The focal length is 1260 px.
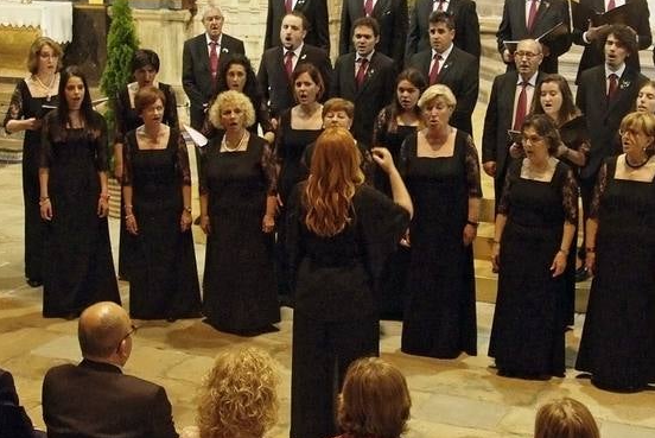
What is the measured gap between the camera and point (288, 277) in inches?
303

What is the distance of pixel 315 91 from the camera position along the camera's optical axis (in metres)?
6.88

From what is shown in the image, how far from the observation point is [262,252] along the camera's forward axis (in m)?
7.17

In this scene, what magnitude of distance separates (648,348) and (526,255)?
79 centimetres

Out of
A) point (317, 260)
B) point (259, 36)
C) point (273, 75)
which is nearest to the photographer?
point (317, 260)

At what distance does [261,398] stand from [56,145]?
4.05 m

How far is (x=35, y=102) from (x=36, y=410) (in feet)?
7.01

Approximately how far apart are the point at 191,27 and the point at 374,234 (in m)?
7.85

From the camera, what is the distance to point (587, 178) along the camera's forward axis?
710 centimetres

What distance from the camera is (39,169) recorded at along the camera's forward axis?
751cm

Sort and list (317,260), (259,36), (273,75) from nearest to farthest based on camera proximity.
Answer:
(317,260)
(273,75)
(259,36)

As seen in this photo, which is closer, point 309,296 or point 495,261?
point 309,296

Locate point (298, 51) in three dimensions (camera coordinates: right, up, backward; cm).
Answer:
(-18, 107, -818)

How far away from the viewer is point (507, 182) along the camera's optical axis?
635 cm

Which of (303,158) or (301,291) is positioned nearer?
(301,291)

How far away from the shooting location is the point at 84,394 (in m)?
4.06

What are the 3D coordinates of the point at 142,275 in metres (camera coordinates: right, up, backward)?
(-1.07, -0.34, -7.47)

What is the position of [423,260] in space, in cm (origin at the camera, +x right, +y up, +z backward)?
(52, -22, -678)

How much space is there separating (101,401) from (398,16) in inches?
217

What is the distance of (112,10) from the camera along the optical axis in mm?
10799

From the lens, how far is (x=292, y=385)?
5.62 meters

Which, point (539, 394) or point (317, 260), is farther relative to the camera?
point (539, 394)

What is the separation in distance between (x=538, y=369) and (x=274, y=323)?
5.35 ft
